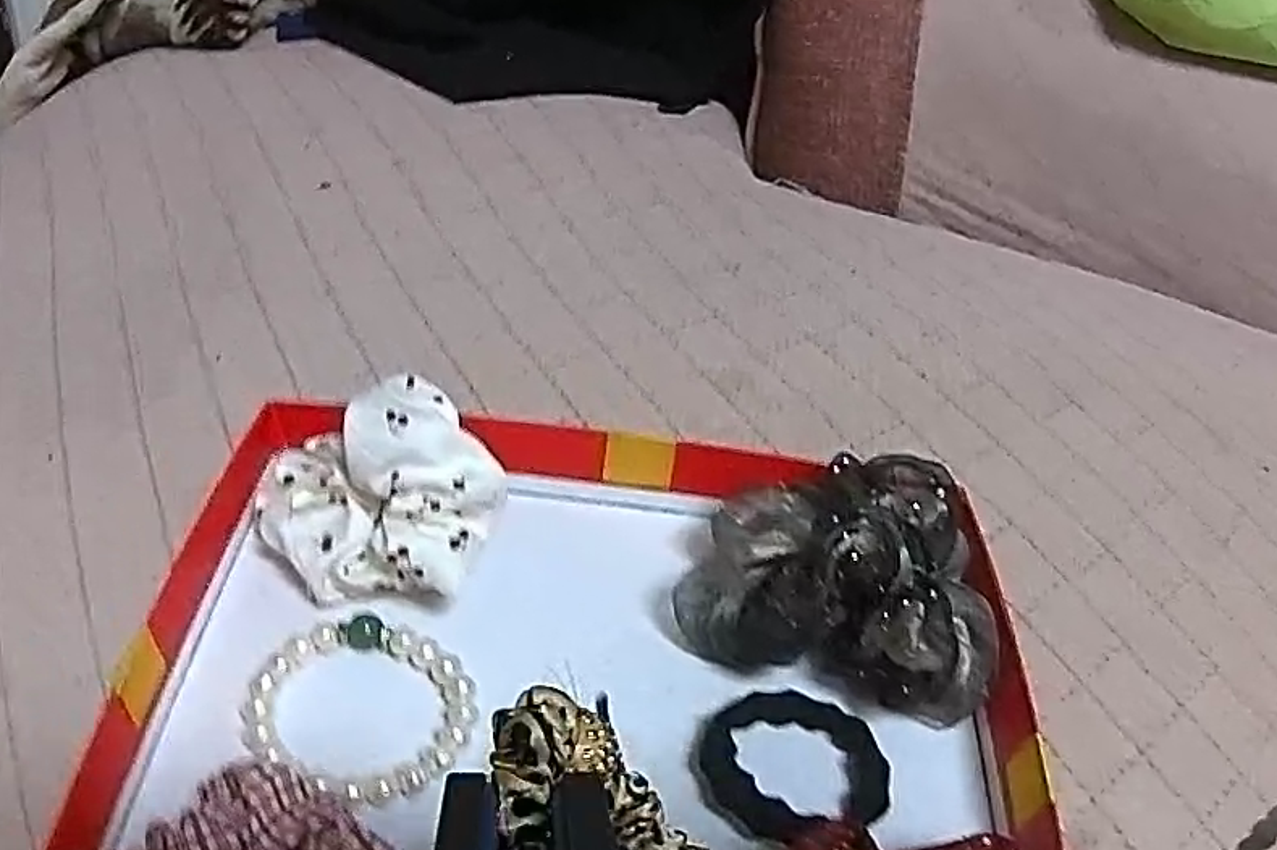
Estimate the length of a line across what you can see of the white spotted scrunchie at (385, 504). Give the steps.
True size ≈ 7.2 cm
Edge pixels: (297, 576), (478, 439)
Size in pixels = √((478 - 297)² + (576 - 439)²) = 227 px
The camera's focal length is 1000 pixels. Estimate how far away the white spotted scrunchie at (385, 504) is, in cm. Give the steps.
Depth = focal length · true size / size in pixels = 1000 · 7.2 / 227 = 31.7 cm
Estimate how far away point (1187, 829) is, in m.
0.273
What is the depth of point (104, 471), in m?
0.375
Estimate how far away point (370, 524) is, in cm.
31.4
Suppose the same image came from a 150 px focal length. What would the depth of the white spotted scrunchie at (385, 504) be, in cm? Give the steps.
Depth = focal length · true size / size in pixels = 150 · 7.2 / 227 = 4.8 cm
